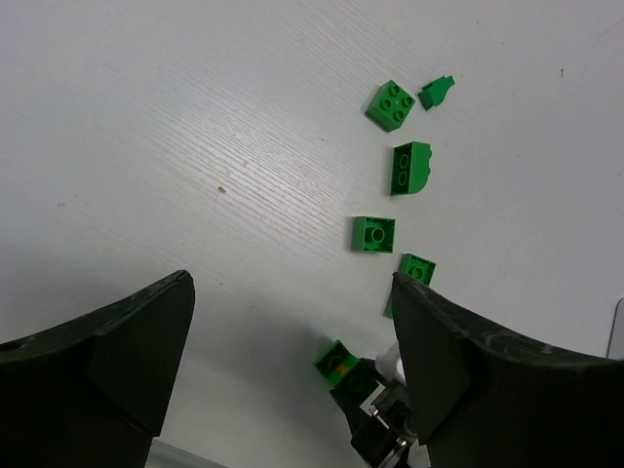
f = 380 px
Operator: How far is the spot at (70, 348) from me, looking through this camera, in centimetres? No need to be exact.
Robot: 7 cm
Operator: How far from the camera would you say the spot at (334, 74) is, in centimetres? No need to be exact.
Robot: 35 cm
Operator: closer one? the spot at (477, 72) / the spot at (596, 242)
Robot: The spot at (477, 72)
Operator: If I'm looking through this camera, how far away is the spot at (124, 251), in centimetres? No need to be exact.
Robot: 30 cm
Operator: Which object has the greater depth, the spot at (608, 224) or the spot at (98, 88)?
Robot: The spot at (608, 224)
